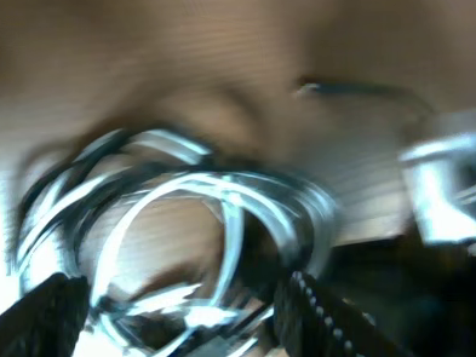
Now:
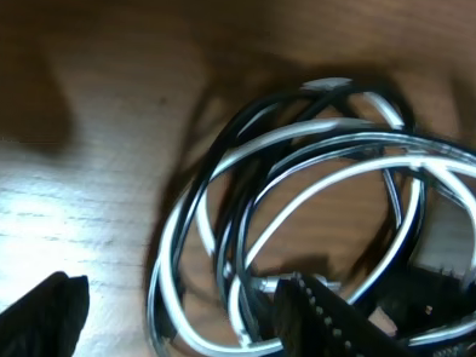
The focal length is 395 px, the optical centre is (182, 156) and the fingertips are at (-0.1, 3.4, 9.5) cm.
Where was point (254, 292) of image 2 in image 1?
[124, 316]
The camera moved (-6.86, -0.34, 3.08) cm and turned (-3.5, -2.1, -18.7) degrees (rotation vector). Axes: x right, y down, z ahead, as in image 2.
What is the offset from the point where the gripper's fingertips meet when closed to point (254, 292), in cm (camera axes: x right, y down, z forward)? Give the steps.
In image 1: (124, 316)
Lens distortion: small
With the camera's turn undone = (124, 316) rotated by (3.5, 2.1, 18.7) degrees = (97, 264)
Shift in x = 97 - 254 = -157 px
Pixels from centre = 97 - 182 = -85 px
Depth = (focal length × move right - pixels from centre × move ahead) / shift = (395 × (-6.86) - (-85) × 3.08) / (-157) = (-2709.7 - (-261.8)) / (-157) = -2447.9 / (-157) = 15.6 cm
Right of the camera = (x - centre x) × depth / focal length = (254 - 182) × 15.6 / 395 = 2.8 cm
Down from the camera = (y - centre y) × depth / focal length = (292 - 156) × 15.6 / 395 = 5.4 cm
Offset = (right, down, depth) - fingertips = (2.8, 5.4, 15.6) - (-0.1, 3.4, 9.5) = (2.9, 2.0, 6.1) cm
Between the fingers? no
